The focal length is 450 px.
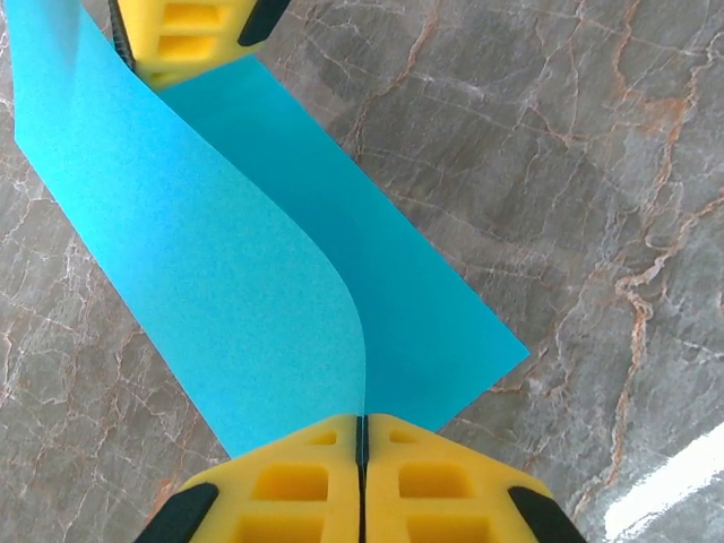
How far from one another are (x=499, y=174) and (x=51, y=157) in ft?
0.56

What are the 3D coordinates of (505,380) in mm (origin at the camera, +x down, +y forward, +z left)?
(30, 122, -41)

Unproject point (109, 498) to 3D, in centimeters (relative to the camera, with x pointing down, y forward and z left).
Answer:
(8.2, 16.1, 9.0)

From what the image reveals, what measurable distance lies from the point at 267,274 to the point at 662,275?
0.11 metres

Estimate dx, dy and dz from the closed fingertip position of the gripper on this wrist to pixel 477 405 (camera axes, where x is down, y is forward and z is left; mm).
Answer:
(2, 30, -33)

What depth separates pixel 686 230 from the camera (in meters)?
0.11

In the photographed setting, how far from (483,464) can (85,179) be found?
0.17m

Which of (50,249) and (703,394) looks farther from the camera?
(50,249)

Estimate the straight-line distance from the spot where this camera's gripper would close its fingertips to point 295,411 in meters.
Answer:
0.05

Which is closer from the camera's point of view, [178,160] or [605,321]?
[605,321]

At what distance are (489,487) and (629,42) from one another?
0.395 feet

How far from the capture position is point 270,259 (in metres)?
0.14

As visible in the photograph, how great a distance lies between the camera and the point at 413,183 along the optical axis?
134mm

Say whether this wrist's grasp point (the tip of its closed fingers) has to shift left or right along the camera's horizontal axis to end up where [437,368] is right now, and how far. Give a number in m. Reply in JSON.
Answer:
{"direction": "right", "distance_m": 0.022}

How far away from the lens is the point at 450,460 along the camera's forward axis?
0.07 m

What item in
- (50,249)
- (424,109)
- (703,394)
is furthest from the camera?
(50,249)

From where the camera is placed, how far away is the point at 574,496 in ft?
0.38

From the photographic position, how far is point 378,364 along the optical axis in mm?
132

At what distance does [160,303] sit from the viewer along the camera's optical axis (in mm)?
153

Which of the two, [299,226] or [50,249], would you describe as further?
[50,249]

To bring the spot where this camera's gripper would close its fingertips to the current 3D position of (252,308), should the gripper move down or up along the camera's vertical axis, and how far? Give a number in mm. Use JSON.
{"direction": "up", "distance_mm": 24}

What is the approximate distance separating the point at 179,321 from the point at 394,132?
9.4 centimetres

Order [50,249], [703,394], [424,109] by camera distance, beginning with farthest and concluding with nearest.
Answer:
1. [50,249]
2. [424,109]
3. [703,394]

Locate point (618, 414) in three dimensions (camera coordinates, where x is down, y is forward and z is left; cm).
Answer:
(3.6, 11.3, -6.7)

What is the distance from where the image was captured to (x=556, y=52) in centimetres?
12.4

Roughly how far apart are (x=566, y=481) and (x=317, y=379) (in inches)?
2.87

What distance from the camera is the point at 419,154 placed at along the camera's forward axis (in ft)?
0.44
